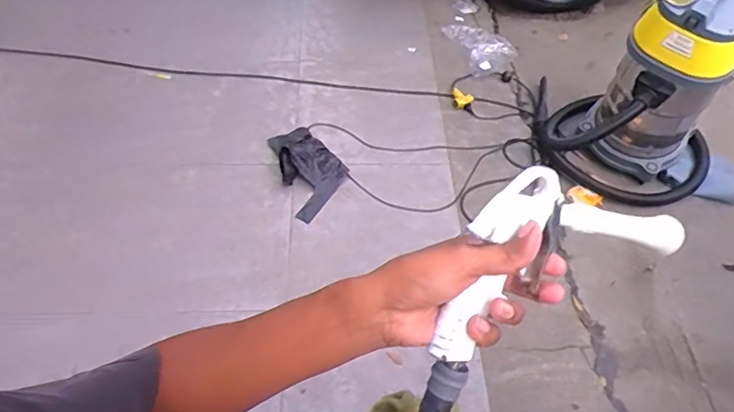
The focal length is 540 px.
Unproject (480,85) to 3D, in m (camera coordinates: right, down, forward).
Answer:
(0.481, -0.510, 2.277)

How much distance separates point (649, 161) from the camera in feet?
6.458

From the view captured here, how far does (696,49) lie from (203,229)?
5.326 ft

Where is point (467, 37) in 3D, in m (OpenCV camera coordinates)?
(0.450, -0.756, 2.417)

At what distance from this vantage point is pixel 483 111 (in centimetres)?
219.4

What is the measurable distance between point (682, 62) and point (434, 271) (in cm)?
161.0

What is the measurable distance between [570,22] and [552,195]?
7.970 ft

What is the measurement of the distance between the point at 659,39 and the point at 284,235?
4.336 ft

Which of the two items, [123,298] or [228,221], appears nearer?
[123,298]

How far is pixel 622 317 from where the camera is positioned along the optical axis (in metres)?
1.728

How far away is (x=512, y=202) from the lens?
36.2cm

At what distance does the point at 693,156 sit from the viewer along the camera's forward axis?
2.004 metres

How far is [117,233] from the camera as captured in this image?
5.682 ft

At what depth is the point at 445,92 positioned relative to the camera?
2252mm

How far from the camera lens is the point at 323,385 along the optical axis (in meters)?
1.482

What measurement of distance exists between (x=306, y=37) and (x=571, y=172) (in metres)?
1.259

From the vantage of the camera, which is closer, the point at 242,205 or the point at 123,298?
the point at 123,298

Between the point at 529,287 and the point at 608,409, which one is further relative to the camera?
the point at 608,409

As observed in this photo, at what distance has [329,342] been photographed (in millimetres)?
378

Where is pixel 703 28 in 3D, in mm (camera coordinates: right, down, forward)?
(946, -499, 1510)

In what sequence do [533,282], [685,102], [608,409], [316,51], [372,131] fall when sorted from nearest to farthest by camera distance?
[533,282], [608,409], [685,102], [372,131], [316,51]

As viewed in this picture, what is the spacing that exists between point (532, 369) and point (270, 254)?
0.909m

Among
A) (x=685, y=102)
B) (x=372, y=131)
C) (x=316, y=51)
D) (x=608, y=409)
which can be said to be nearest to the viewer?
(x=608, y=409)
